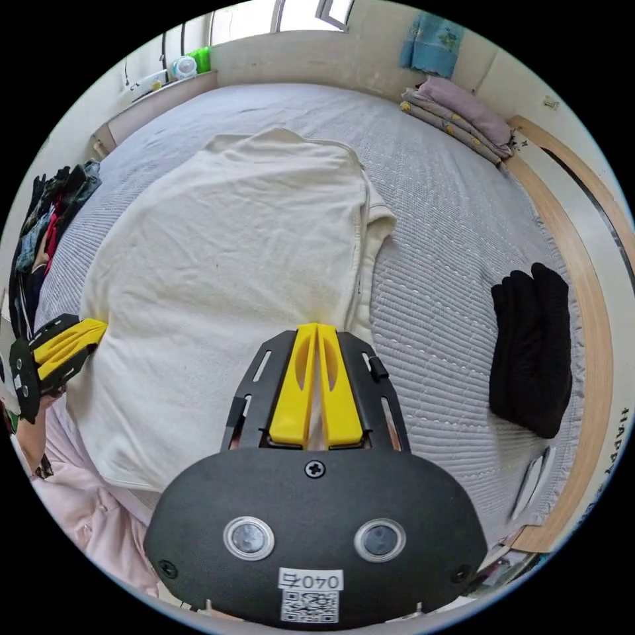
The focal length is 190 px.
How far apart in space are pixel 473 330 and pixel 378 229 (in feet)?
0.568

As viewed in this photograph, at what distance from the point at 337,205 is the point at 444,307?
17.8 cm

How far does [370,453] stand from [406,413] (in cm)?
12.9

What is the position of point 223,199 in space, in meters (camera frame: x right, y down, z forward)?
(-0.129, -0.170, 0.199)

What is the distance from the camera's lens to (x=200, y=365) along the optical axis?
142 millimetres

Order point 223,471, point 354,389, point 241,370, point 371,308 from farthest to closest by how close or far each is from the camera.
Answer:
point 371,308 > point 241,370 > point 354,389 > point 223,471

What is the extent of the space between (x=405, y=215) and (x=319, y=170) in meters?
0.136

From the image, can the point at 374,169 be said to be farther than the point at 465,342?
Yes

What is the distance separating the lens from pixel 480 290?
202 millimetres

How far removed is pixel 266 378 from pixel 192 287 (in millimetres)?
143

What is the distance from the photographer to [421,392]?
0.513 ft

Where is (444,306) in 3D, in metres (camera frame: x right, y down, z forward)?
(0.147, -0.021, 0.188)

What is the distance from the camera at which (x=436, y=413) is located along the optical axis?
15.2 centimetres

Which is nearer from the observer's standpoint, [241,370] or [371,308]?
[241,370]

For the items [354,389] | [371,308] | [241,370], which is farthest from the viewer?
[371,308]

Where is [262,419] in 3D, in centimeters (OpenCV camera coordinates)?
(-2.1, 3.5, 6.2)

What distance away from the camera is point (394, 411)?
0.219 feet

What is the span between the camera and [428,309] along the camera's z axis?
0.183 meters

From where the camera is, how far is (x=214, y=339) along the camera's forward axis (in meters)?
0.148

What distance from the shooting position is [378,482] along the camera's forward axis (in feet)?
0.130

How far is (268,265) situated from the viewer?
176 mm

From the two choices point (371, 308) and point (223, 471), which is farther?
point (371, 308)

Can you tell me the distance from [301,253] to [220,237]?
98 mm
